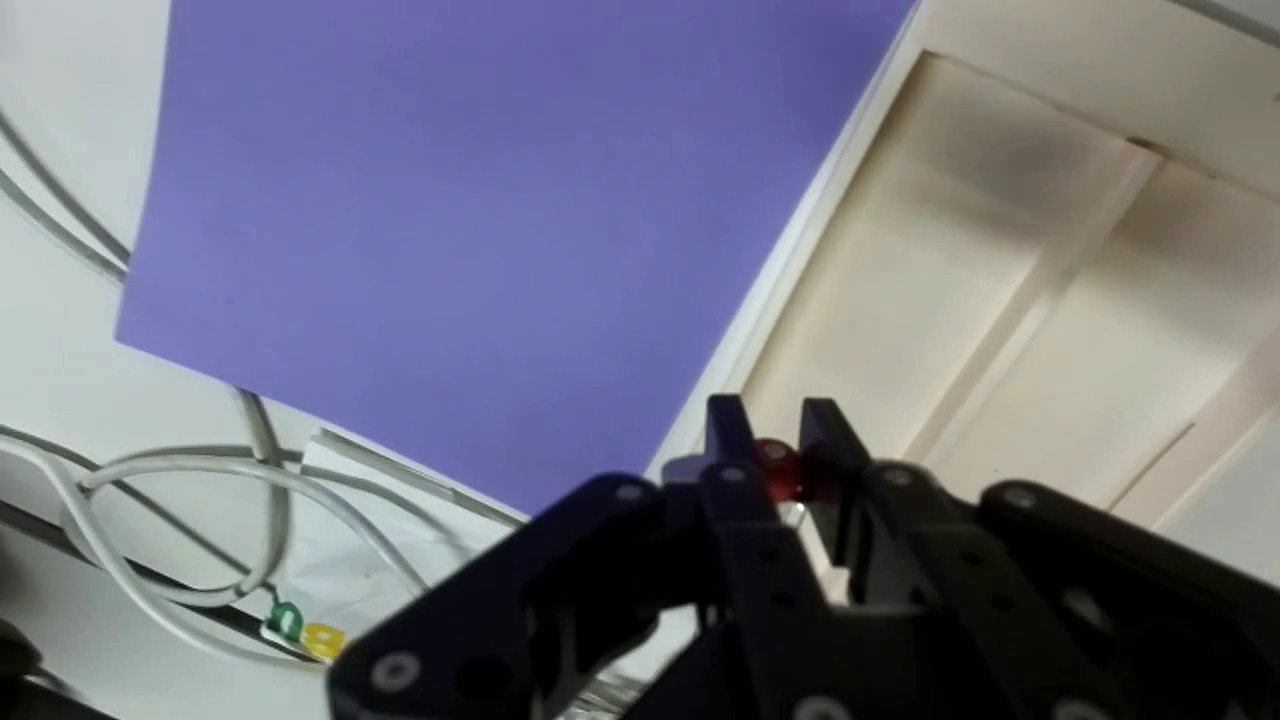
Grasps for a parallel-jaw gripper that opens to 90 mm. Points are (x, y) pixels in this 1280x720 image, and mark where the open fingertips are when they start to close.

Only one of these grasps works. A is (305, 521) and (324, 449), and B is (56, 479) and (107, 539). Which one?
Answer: A

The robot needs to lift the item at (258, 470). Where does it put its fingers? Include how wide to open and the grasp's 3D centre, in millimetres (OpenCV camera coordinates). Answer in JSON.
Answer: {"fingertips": [[251, 485], [253, 421]], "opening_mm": 43, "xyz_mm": [-206, 48, 388]}

